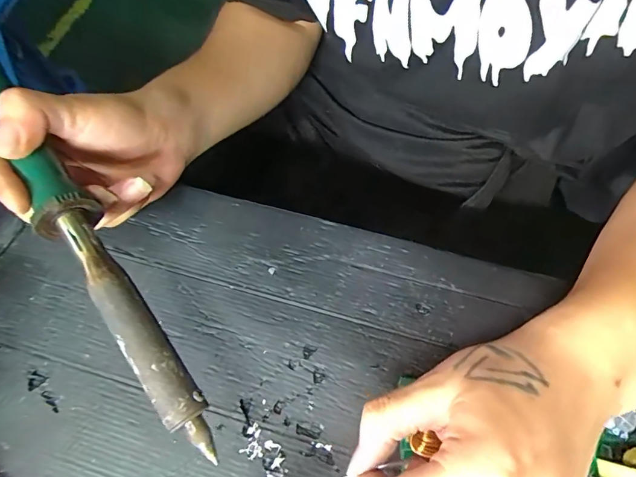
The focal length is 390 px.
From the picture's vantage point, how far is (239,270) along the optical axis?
0.908 feet

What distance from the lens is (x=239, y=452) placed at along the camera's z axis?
235 millimetres

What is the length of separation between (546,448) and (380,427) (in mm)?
66

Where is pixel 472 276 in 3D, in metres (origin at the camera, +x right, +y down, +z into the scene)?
(0.107, 0.027, 0.270)

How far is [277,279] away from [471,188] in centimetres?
22.3

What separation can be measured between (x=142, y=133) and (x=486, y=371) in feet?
0.78

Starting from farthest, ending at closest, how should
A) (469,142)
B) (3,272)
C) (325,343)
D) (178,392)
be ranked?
1. (469,142)
2. (3,272)
3. (325,343)
4. (178,392)

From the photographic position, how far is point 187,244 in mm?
285

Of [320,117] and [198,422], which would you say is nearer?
[198,422]

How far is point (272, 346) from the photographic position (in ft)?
0.85

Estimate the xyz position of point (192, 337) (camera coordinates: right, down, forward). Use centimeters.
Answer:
(-8.5, 6.8, 26.0)

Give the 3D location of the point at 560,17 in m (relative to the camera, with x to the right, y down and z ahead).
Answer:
(0.120, -0.108, 0.199)

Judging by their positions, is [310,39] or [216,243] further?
[310,39]

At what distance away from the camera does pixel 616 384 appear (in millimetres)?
174

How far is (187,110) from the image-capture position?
0.28 m

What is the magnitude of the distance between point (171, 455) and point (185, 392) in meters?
0.10

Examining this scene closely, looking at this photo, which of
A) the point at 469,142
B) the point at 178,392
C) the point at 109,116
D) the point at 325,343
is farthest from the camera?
the point at 469,142

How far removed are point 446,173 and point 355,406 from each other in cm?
24.1

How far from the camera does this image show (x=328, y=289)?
271mm

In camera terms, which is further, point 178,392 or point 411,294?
point 411,294

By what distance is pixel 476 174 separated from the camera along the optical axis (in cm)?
37.8

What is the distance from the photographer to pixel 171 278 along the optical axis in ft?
0.91

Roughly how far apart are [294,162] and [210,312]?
230 millimetres
